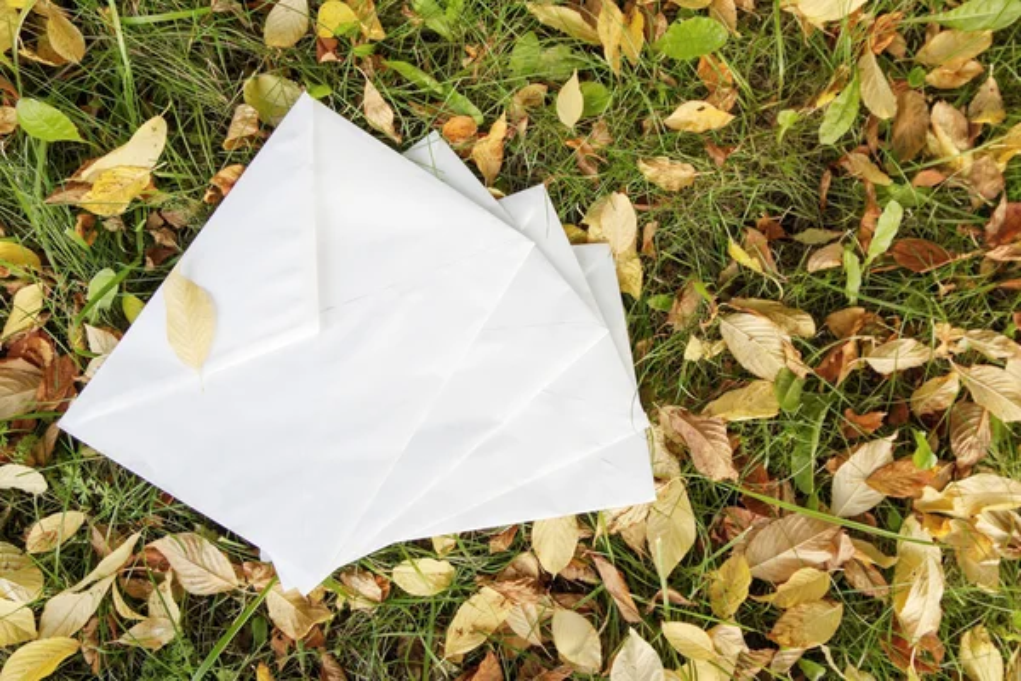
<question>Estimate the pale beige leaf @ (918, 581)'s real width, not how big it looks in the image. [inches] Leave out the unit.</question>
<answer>1.2</answer>
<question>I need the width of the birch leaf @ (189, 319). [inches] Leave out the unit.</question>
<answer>1.0</answer>
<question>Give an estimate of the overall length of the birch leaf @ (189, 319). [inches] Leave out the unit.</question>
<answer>2.2</answer>
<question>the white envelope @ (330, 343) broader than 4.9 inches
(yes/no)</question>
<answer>yes</answer>
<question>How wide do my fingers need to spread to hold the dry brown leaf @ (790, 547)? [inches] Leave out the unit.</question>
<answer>1.3</answer>
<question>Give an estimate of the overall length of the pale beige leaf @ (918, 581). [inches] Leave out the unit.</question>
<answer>2.7</answer>
